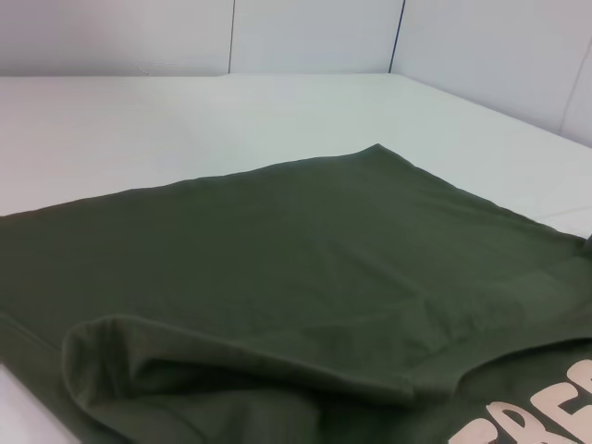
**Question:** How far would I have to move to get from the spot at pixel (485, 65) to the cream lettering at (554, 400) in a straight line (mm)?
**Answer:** It comes to 806 mm.

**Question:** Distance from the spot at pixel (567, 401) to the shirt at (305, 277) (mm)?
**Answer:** approx 187 mm

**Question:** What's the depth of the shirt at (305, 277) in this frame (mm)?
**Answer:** I'd say 423 mm.

